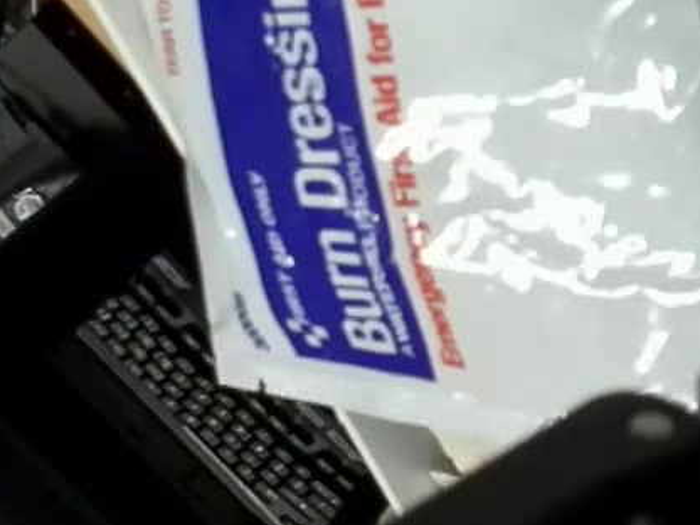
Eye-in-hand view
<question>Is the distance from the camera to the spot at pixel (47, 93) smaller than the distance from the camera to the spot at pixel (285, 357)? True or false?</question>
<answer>false</answer>
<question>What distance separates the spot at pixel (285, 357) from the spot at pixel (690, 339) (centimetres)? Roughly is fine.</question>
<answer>around 9 cm</answer>
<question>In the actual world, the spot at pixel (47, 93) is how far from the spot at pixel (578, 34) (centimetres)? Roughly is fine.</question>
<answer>around 75 cm</answer>
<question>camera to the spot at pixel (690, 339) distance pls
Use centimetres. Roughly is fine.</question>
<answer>around 18 cm</answer>
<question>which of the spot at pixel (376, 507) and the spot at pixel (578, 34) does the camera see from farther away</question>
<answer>the spot at pixel (376, 507)</answer>
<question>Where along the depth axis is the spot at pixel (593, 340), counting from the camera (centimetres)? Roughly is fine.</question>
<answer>around 19 cm</answer>
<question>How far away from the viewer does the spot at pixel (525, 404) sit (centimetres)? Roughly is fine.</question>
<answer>around 21 cm</answer>
